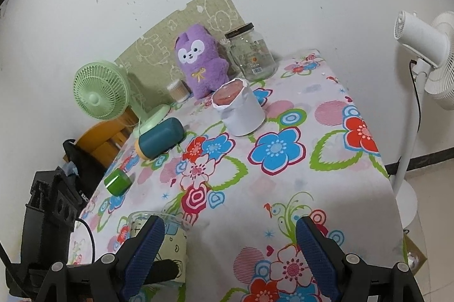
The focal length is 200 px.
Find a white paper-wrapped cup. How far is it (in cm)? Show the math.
Position in the image: (242, 116)
Endpoints: (220, 118), (256, 97)
Span in pixels = sqrt((256 - 220)^2 + (118 - 97)^2) = 42 px
Physical span: about 6.1 cm
Depth = focal length * physical span / span in pixels = 200 * 6.1 / 42 = 29.0 cm
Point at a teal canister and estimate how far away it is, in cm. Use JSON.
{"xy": [165, 135], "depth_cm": 38.5}
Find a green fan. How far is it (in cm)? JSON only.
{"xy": [101, 90], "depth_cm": 43.9}
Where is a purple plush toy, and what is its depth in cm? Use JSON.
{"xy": [205, 69], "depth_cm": 47.2}
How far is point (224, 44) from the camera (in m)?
0.499
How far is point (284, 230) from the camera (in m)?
0.170
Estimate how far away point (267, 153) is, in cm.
25.3
